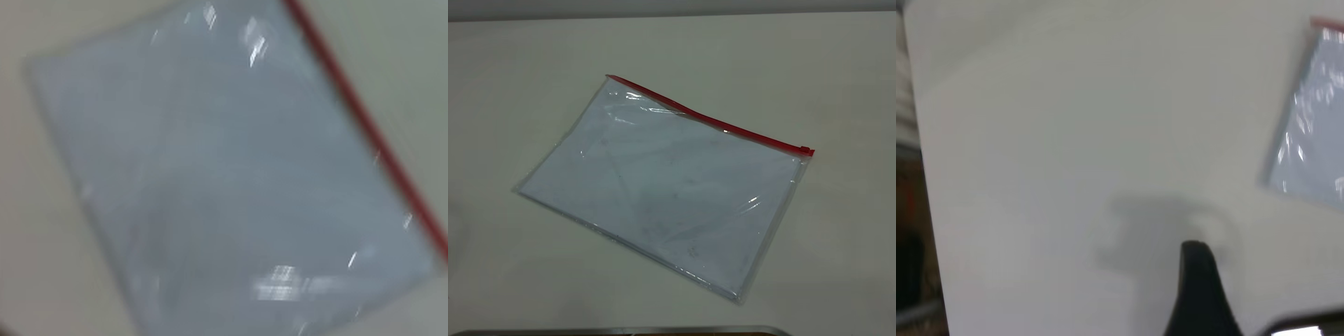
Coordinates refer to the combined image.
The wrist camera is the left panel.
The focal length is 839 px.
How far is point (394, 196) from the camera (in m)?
0.656
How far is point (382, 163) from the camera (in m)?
0.669
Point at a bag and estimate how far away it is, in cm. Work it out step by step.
Position in the image: (224, 180)
Edges: (98, 233), (362, 107)
Span in pixels = sqrt((362 - 98)^2 + (233 - 107)^2) = 293 px
Real span ≈ 23.0 cm
Depth = focal length * real span / span in pixels = 839 * 23.0 / 293 = 65.9 cm
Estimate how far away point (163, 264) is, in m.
0.625
